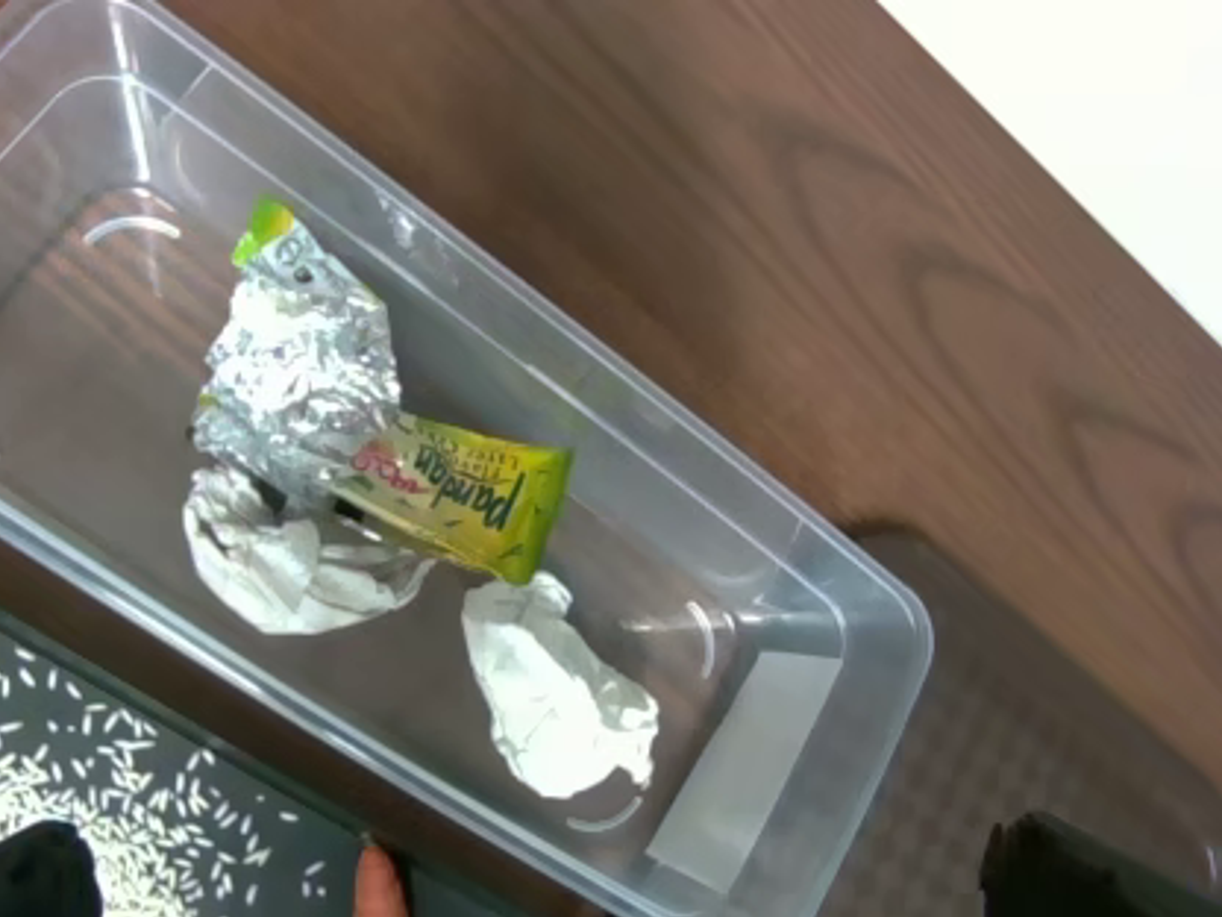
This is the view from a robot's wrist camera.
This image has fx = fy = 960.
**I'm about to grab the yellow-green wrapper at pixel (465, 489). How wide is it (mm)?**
I'd estimate 68 millimetres.

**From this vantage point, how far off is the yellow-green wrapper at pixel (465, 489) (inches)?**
It's roughly 12.7 inches from the lens.

